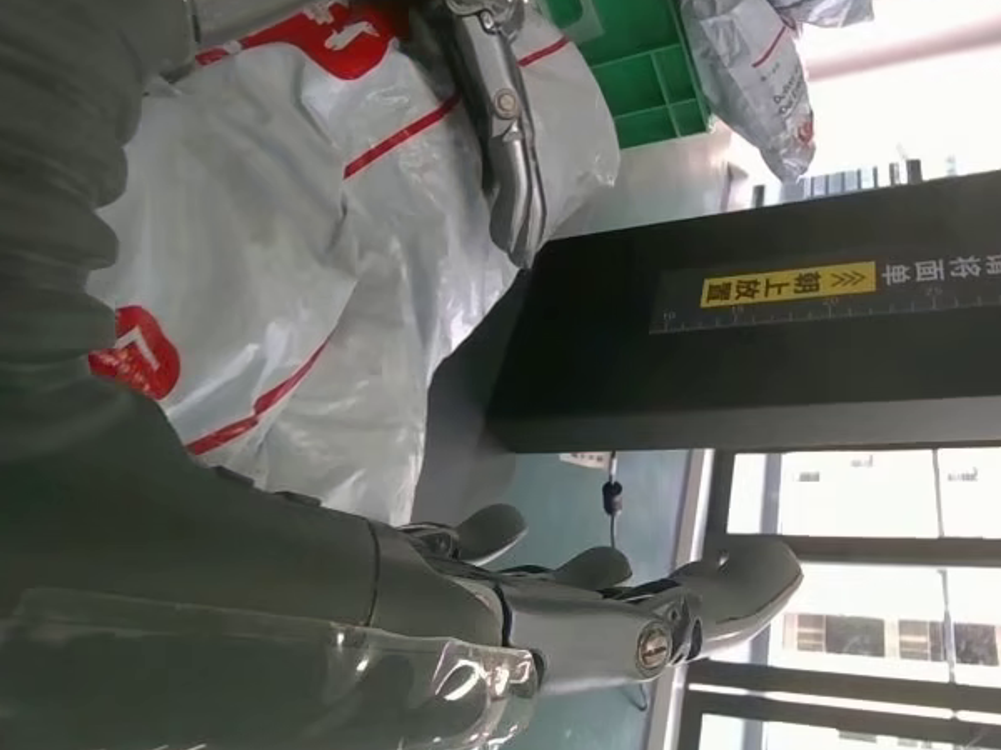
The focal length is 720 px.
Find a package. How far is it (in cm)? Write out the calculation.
Position in the image: (739, 32)
Opposite edges: (703, 86), (797, 57)
Apparent size = sqrt((797 - 703)**2 + (86 - 57)**2) = 98 px
Actual size ~ 7.4 cm
Distance from the camera = focal length * actual size / apparent size = 720 * 7.4 / 98 = 54.4 cm
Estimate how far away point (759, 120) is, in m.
0.566
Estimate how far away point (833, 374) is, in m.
0.342
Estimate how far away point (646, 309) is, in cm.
41.1
